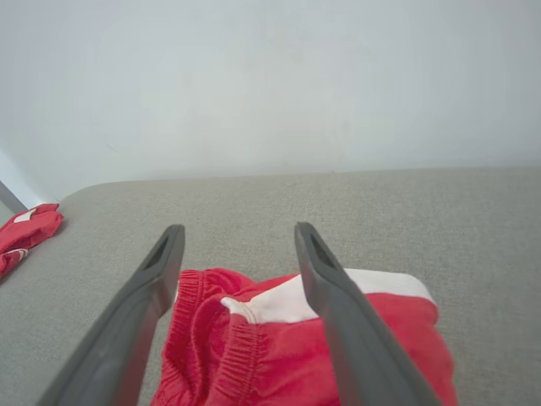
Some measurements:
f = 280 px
farther item, the spot at pixel column 88, row 285 vs the spot at pixel column 55, row 144 - the spot at pixel column 55, row 144
the spot at pixel column 211, row 189 depth (from camera) - 41 cm
the spot at pixel column 141, row 125 depth (from camera) - 61 cm
